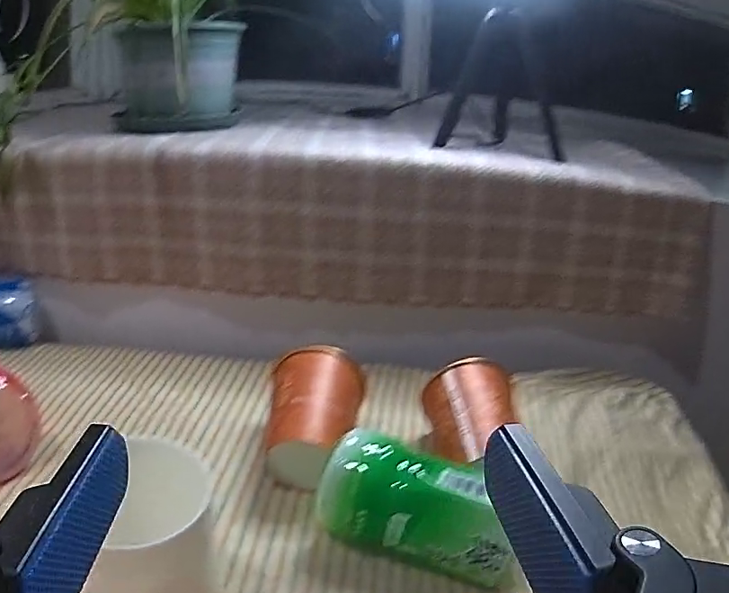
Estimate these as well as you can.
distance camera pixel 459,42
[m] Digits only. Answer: 1.095
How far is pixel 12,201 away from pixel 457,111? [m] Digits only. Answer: 0.440
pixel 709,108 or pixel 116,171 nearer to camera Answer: pixel 116,171
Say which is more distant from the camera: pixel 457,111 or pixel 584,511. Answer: pixel 457,111
